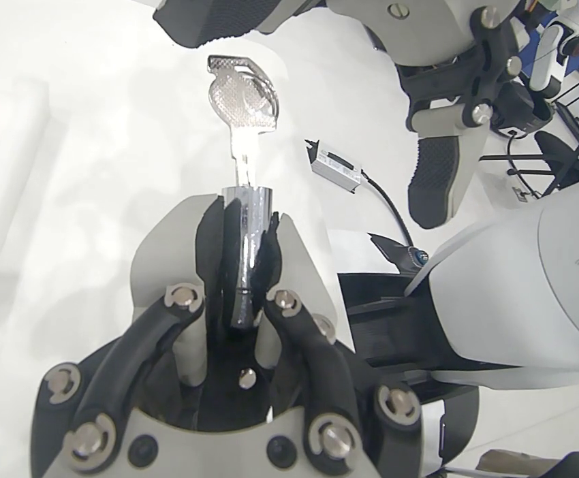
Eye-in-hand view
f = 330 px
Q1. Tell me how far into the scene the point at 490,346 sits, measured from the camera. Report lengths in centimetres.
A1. ~47.2 cm

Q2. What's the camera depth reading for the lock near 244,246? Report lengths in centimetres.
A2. ~10.8 cm

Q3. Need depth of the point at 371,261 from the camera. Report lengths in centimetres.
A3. ~92.9 cm

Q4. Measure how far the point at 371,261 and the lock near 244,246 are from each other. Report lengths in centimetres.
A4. ~85.4 cm

